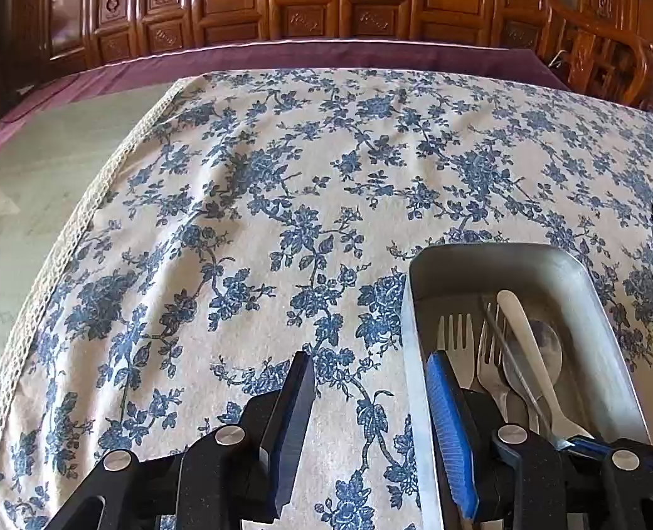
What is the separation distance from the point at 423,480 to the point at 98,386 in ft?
0.726

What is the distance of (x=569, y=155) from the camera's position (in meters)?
0.398

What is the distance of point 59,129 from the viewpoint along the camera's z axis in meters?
0.514

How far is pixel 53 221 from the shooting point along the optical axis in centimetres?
35.2

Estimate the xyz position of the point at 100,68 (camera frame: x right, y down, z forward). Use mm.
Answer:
(-837, -695, 1085)

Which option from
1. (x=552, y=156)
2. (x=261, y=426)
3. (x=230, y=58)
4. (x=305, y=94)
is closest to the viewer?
(x=261, y=426)

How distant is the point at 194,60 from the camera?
38.81 inches

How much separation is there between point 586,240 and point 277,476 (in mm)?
346

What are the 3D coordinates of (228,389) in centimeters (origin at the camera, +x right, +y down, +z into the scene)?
(-6.3, 7.8, 22.9)

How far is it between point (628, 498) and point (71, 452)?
285mm

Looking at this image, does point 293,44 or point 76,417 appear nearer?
point 76,417

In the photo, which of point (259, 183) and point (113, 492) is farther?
point (259, 183)

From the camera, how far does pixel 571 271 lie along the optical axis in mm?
220

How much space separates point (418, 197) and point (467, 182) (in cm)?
6.2

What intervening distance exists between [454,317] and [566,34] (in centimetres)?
113.5

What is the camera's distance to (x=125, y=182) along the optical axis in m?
0.383

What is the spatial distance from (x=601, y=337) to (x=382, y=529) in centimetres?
17.0

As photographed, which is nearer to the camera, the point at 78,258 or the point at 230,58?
the point at 78,258

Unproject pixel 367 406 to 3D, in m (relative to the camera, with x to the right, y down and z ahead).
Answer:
(0.023, 0.084, 0.219)

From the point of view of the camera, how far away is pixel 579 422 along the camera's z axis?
194 mm

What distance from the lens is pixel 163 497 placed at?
68 millimetres

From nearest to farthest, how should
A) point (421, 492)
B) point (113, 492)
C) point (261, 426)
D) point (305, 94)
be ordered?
point (113, 492) < point (261, 426) < point (421, 492) < point (305, 94)

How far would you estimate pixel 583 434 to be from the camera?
0.587 feet
